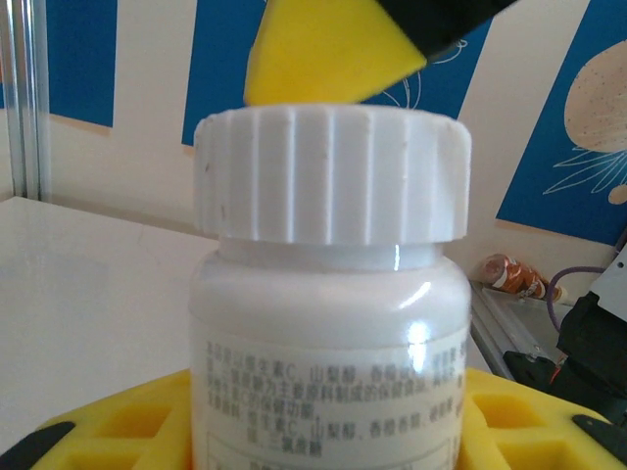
Operator: Is point 142,183 more remote from the camera than point 275,74?
Robot: Yes.
Operator: How far would I have to move to get from point 142,58 to point 140,195 in a straight line (mm)?
Robot: roughly 215 millimeters
Operator: What distance separates point 459,65 from the camera (mm)?
Robot: About 565 millimeters.
Operator: Could you estimate how far point 450,108 is from the camera (mm)?
Robot: 590 millimeters or so.
Operator: Length of the straight line joining point 275,74 and point 450,108 (mm)?
Robot: Approximately 554 millimeters.
Operator: What's the distance from my viewpoint to point 199,71 (mm)?
Robot: It's about 578 millimeters away.
